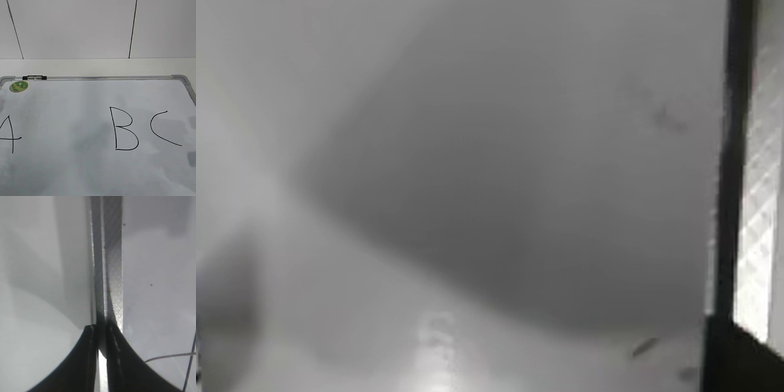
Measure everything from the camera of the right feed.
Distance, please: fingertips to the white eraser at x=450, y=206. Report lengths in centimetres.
about 3.4cm
